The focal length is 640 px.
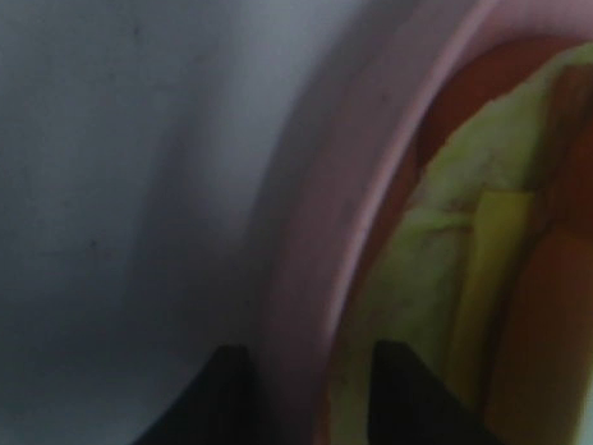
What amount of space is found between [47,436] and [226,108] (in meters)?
0.066

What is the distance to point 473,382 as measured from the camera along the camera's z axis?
126 mm

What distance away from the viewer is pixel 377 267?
122mm

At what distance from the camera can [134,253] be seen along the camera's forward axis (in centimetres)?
11.4

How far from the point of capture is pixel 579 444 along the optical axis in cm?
11.7

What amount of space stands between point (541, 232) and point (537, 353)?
0.023 meters

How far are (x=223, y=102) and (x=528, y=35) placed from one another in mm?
66

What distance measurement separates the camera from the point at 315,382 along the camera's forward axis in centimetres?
9.3

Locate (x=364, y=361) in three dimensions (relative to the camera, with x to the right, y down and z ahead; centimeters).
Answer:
(1.3, 2.7, 12.4)

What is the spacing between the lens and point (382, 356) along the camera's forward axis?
109mm

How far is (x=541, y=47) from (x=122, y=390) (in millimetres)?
103

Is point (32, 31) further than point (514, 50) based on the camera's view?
No

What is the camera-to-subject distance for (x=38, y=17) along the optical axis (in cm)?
9.5

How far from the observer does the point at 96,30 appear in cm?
10.0

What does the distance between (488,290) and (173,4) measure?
0.077 metres

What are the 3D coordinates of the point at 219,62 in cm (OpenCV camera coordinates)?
(-1.4, -2.9, 11.5)

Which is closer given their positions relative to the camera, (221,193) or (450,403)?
(450,403)

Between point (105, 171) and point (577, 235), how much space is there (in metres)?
0.084

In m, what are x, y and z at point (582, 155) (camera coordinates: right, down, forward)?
(0.053, -0.012, 0.118)

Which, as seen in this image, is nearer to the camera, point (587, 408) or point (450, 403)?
point (450, 403)

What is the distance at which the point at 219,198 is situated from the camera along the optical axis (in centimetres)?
12.2
